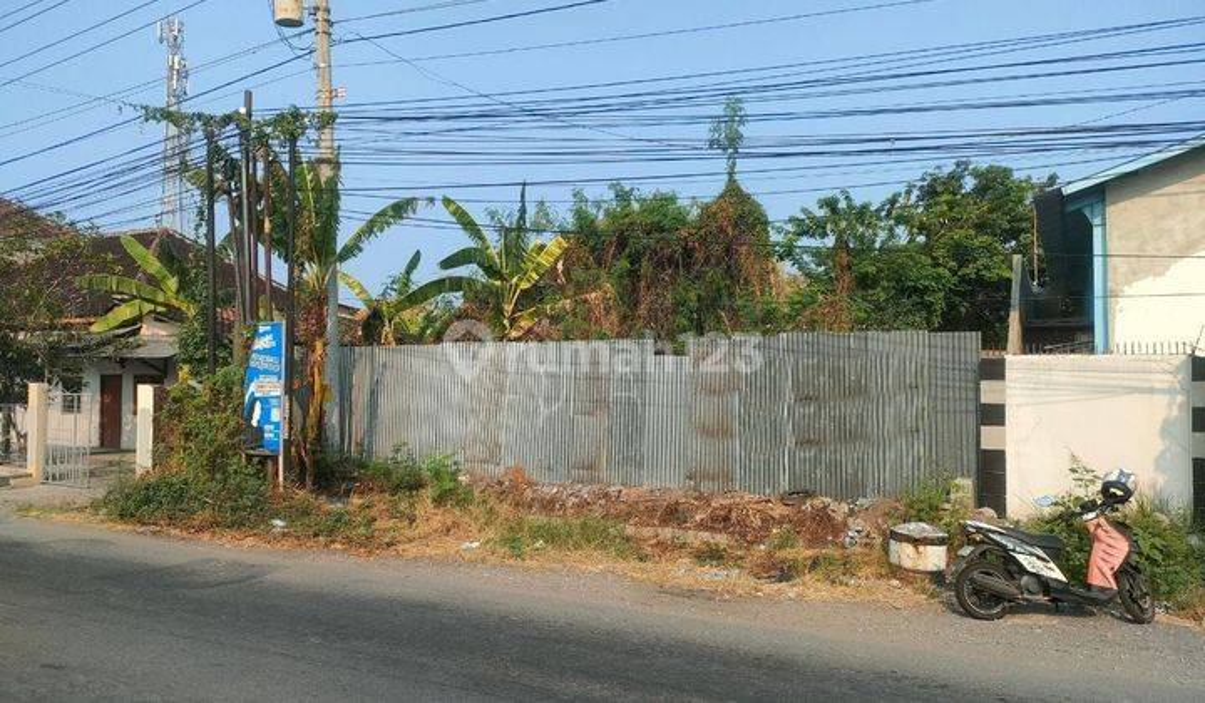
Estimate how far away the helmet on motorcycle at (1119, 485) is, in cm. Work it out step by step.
Edge pixels: (1117, 469), (1117, 505)
Real span: about 30.1 cm
Span in the image = 505 - 469 = 36 px
Focal length: about 910 px
Distance from the camera = focal length * real span / span in the image = 910 * 30.1 / 36 = 760.9 cm
